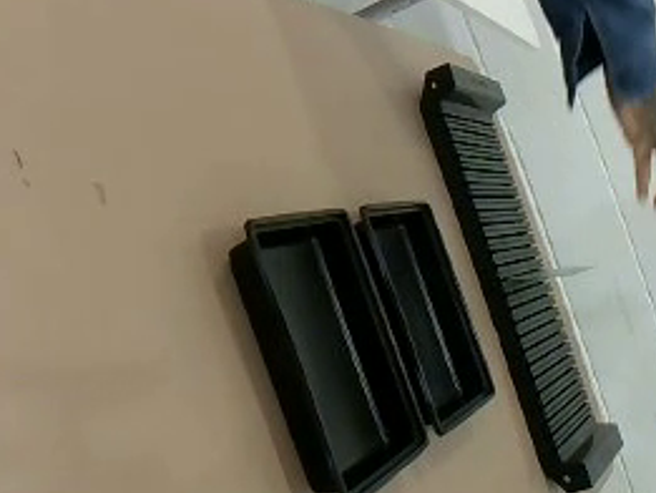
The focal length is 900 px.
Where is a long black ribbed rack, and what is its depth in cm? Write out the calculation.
Position in the image: (576, 446)
Endpoints: (450, 67), (591, 483)
Apparent span = sqrt((591 - 450)^2 + (483 - 67)^2) = 439 px
Physical span ≈ 47.9 cm
Distance = focal length * physical span / apparent span = 900 * 47.9 / 439 = 98.2 cm
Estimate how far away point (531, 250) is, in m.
1.089
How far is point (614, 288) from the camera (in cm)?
212.0
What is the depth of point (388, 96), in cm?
90.1
